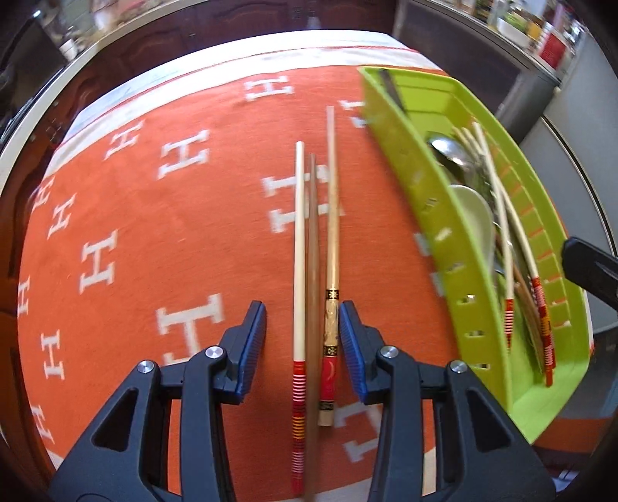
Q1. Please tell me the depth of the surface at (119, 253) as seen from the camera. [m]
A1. 0.142 meters

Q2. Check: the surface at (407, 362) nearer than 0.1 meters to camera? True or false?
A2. True

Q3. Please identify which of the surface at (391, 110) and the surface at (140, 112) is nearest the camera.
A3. The surface at (391, 110)

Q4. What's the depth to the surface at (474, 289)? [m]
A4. 0.096 meters

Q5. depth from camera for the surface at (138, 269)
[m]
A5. 0.137 meters

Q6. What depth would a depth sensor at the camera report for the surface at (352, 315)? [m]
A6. 0.105 meters

